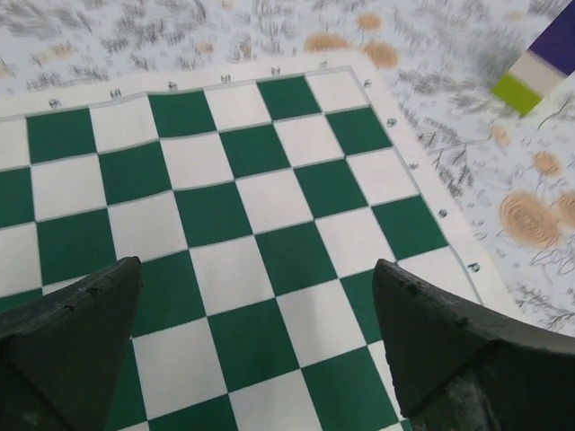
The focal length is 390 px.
<question>Work out whether pixel 8,335 or pixel 190,248 is the more distant one.</question>
<answer>pixel 190,248</answer>
<question>Work out whether pixel 473,119 or pixel 14,287 is the more distant one.</question>
<answer>pixel 473,119</answer>
<question>Work out whether pixel 10,206 or pixel 490,179 is the more distant one.</question>
<answer>pixel 490,179</answer>
<question>How far away from the viewer does pixel 189,232 sit? I need it in inches.</question>
<answer>approx. 8.2 inches</answer>
<question>distance pixel 490,179 and pixel 189,232
I need it in inches.</question>
<answer>approx. 8.0 inches</answer>
